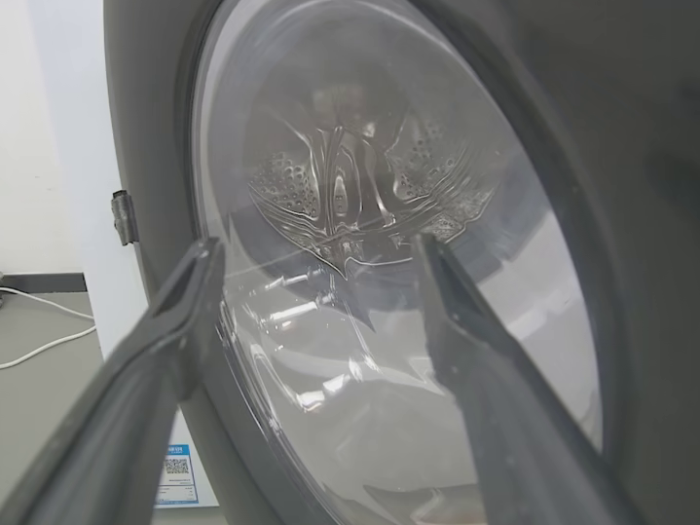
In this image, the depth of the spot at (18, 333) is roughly 101.0 centimetres.
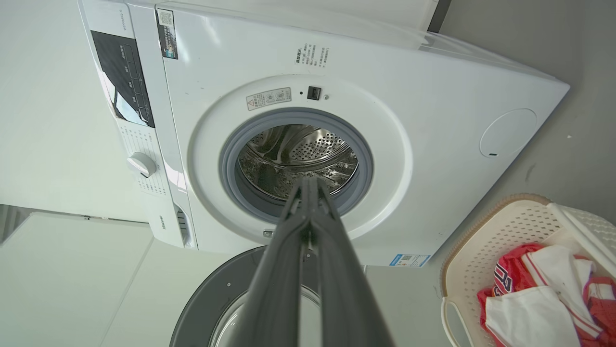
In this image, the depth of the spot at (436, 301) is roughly 73.8 centimetres.
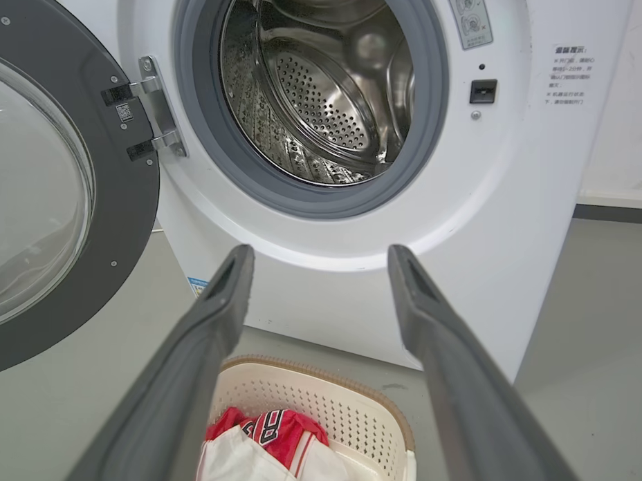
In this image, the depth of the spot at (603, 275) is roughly 76.0 centimetres.
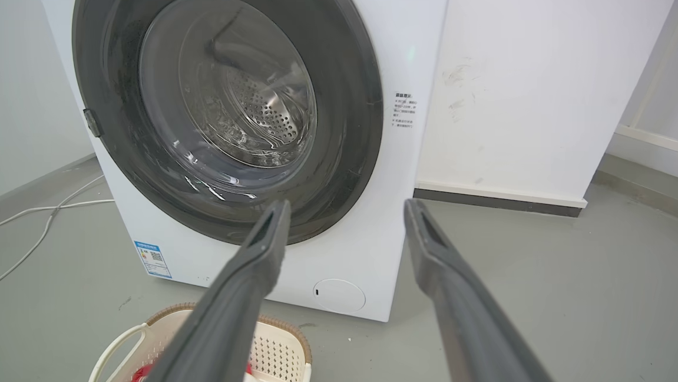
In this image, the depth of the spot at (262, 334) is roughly 52.9 centimetres.
